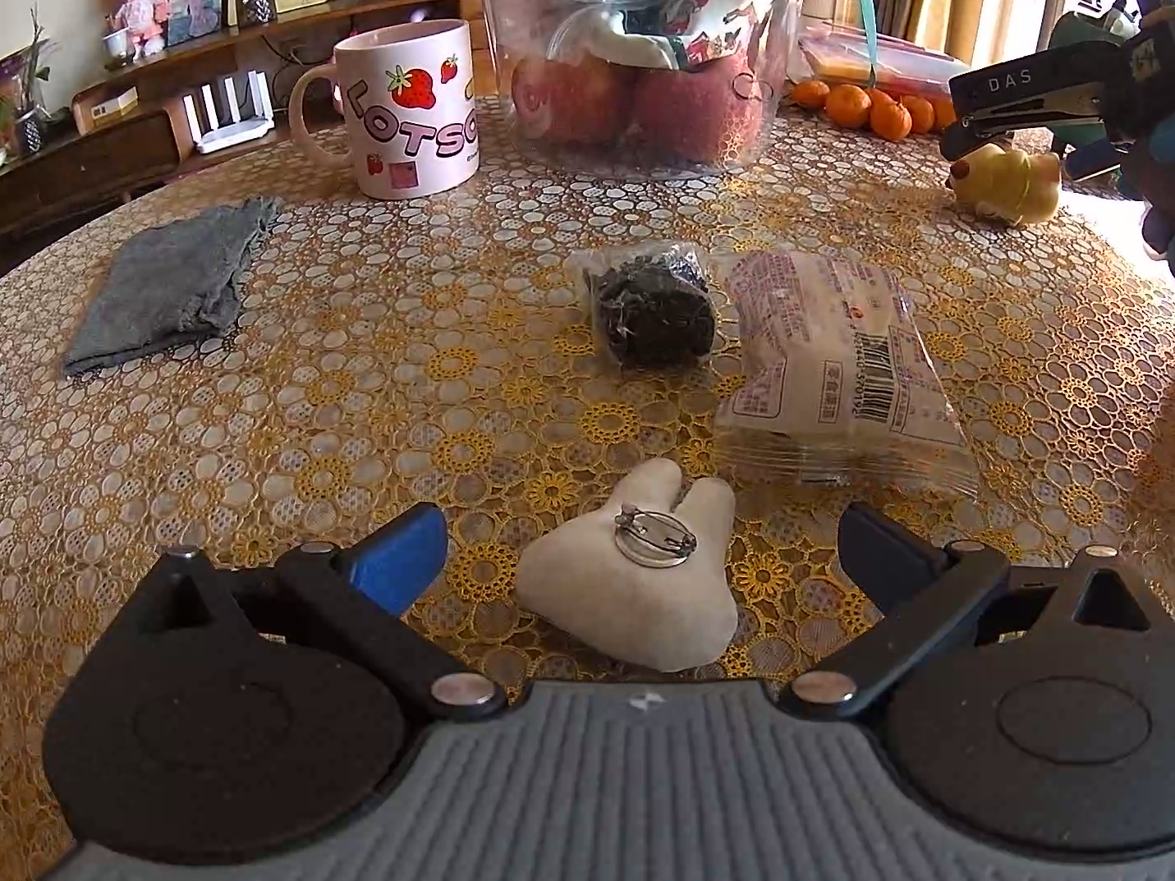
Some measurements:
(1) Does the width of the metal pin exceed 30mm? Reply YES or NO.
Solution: NO.
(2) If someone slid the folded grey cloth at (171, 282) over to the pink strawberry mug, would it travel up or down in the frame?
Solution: up
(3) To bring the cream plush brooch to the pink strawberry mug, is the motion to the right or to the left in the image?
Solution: left
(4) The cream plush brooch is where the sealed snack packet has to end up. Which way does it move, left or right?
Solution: left
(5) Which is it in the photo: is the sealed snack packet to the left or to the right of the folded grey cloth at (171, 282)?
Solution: right
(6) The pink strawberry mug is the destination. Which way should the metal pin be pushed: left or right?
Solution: left
